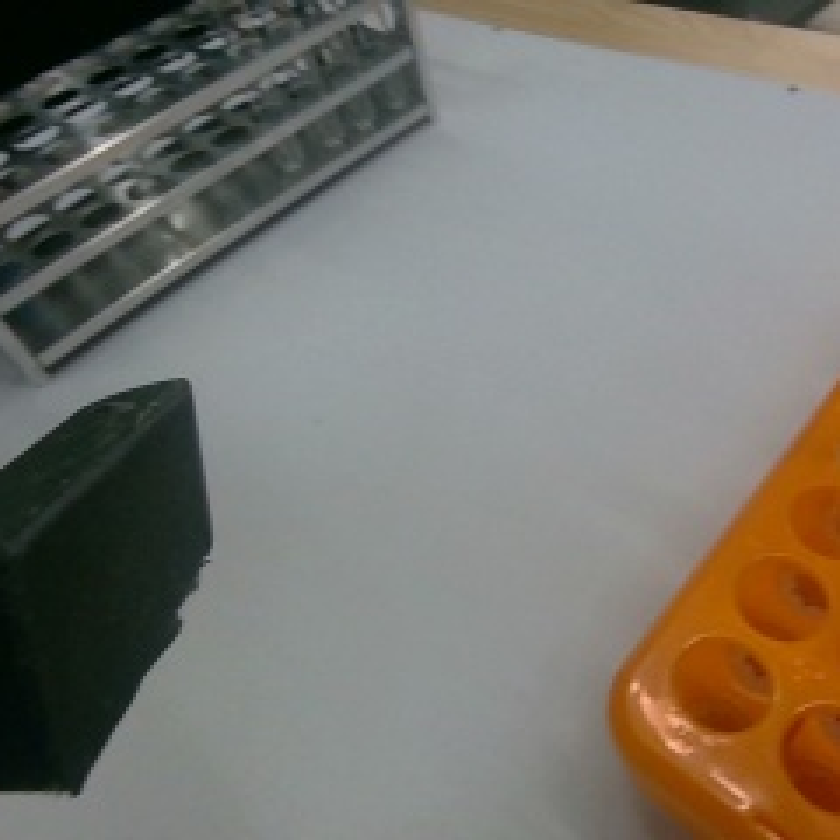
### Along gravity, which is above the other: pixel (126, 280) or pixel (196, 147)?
pixel (196, 147)

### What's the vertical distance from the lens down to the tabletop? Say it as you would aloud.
one hundred ninety-nine millimetres

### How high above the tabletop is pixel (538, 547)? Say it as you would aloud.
zero millimetres

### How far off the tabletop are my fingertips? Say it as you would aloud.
one hundred nine millimetres

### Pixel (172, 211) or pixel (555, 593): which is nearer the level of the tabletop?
pixel (555, 593)

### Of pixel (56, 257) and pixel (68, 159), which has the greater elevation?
pixel (68, 159)

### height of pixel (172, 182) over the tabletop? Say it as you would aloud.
forty-four millimetres

